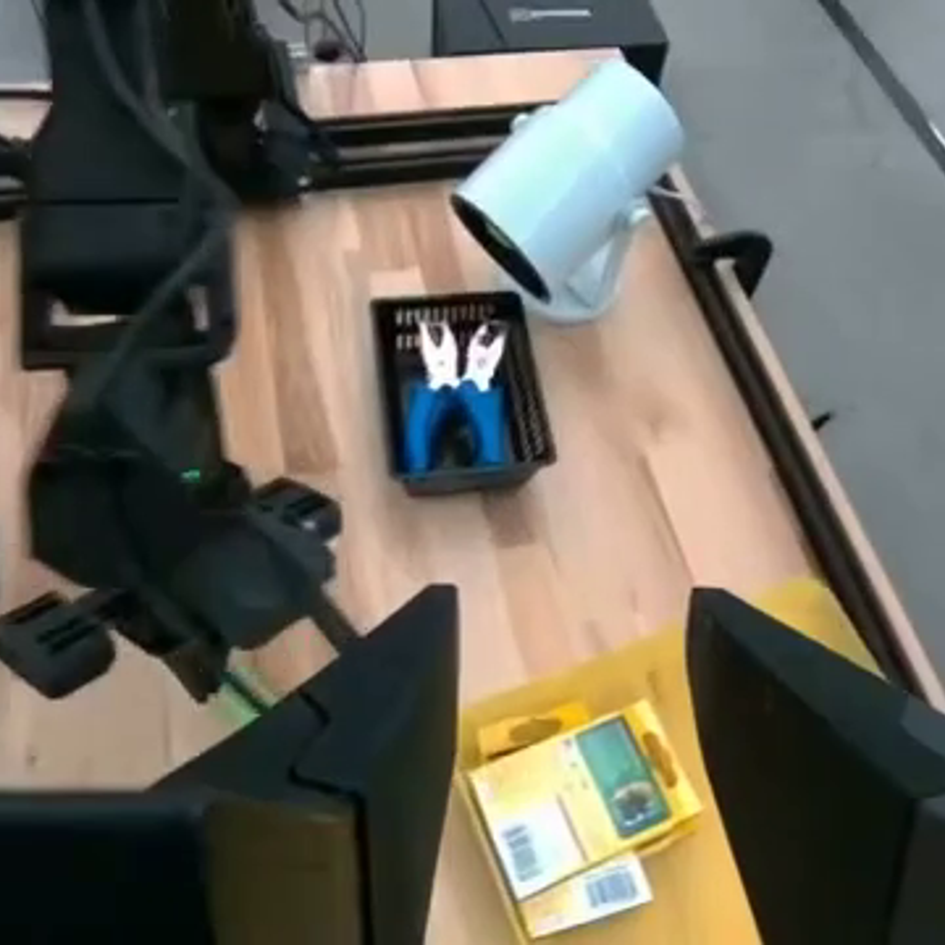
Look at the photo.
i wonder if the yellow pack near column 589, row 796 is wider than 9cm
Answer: nope
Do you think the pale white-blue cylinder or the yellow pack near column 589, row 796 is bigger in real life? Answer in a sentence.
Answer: The pale white-blue cylinder comes out bigger.
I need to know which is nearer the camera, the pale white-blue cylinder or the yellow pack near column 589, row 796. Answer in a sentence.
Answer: The yellow pack is nearer the lens.
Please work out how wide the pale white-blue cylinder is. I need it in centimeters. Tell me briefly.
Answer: The pale white-blue cylinder: about 10.3cm.
